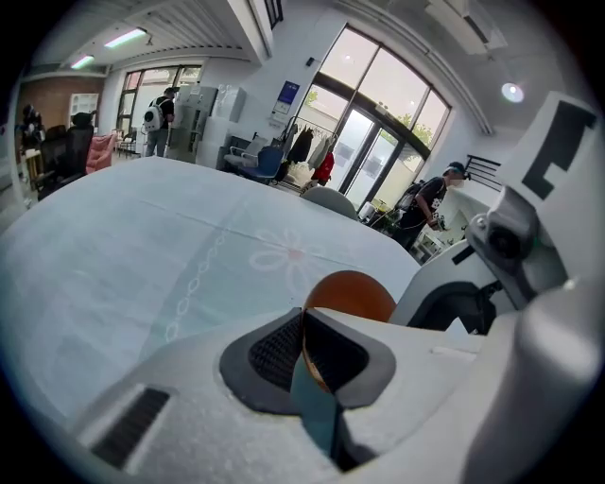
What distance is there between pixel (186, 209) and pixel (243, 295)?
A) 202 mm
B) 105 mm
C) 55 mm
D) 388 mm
A) 202 mm
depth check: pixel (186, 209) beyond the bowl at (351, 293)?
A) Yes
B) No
A) Yes
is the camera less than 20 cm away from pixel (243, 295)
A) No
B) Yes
B) Yes
